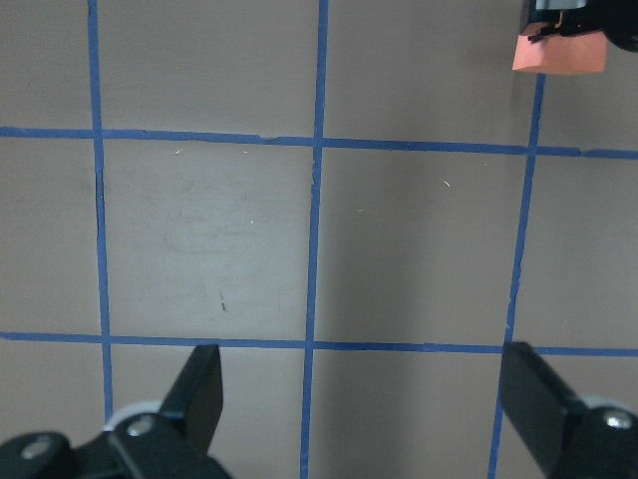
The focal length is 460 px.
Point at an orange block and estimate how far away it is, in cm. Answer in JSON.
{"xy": [554, 55], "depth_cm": 36.7}
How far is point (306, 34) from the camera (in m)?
0.500
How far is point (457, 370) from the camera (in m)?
0.557
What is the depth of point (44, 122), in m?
0.503
